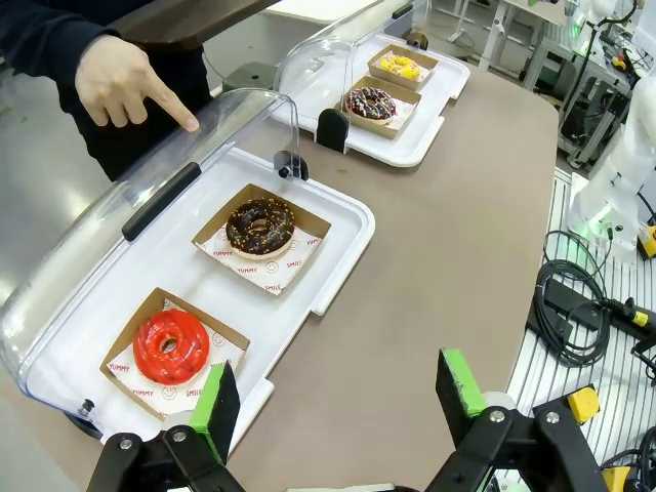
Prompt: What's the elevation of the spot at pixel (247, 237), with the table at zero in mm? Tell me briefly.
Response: Its height is 37 mm.

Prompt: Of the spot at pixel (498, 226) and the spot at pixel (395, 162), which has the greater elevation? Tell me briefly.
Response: The spot at pixel (395, 162) is higher.

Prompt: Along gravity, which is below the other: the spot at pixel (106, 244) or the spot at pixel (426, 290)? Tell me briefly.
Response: It's the spot at pixel (426, 290).

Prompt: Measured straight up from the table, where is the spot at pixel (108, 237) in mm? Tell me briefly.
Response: Its height is 180 mm.

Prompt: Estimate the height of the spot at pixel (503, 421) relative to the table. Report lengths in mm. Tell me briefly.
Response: Its height is 329 mm.

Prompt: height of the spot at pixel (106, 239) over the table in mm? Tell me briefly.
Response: Its height is 179 mm.

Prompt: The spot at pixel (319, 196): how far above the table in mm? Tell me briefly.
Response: It's 21 mm up.

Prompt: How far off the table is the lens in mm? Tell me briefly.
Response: It's 432 mm up.

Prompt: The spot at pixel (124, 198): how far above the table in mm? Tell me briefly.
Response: Its height is 169 mm.

